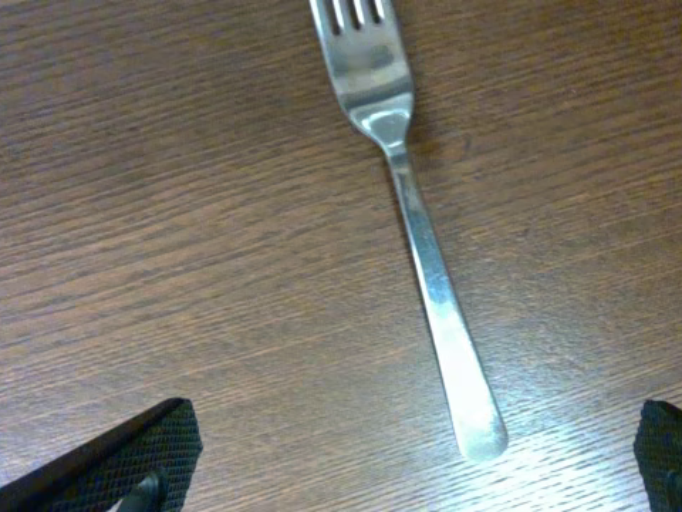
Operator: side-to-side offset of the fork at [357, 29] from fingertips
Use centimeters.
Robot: Left: 1.8 cm
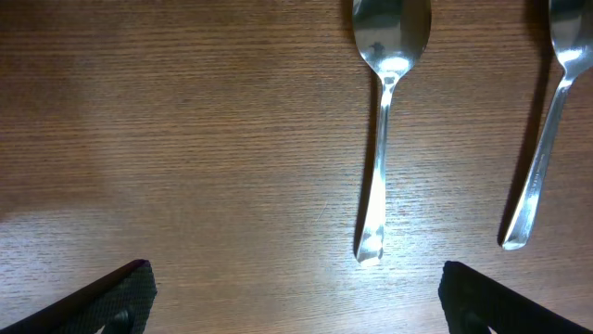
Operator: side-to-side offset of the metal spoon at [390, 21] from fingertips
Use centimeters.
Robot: Right: 4.9 cm
